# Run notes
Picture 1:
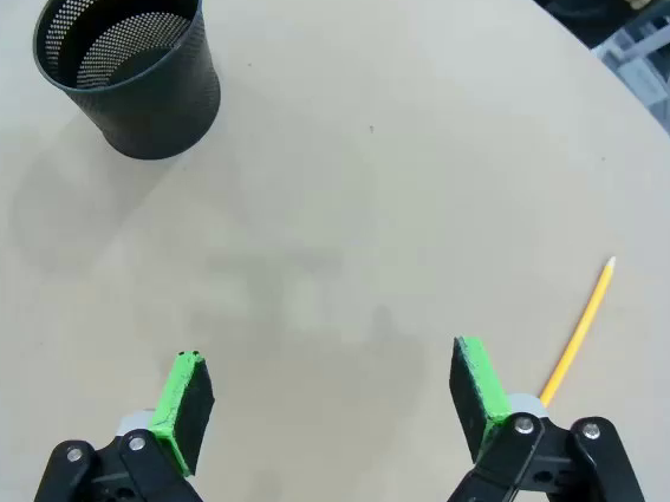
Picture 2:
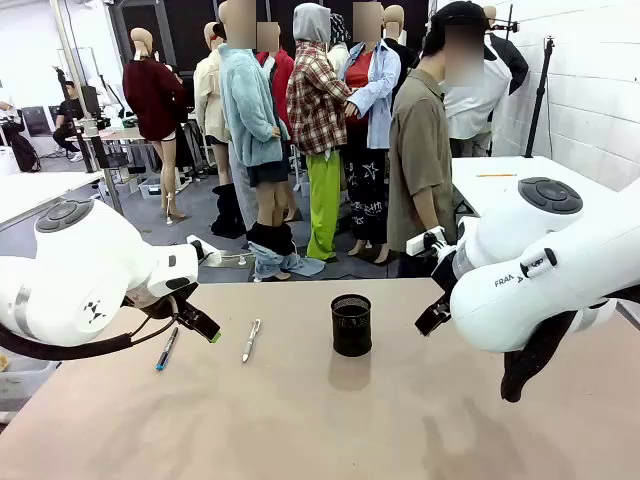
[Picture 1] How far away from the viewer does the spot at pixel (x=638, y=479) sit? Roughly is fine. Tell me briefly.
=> Close to 28 cm.
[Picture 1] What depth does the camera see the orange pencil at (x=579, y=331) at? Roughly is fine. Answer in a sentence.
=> Its depth is about 27 cm.
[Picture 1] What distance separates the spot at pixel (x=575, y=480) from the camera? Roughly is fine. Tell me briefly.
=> Estimated at 8 cm.
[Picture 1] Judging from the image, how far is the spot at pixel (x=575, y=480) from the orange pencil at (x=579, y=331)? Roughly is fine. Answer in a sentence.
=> They're about 23 cm apart.
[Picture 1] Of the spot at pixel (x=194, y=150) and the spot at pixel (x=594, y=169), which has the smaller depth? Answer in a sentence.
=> That would be the spot at pixel (x=194, y=150).
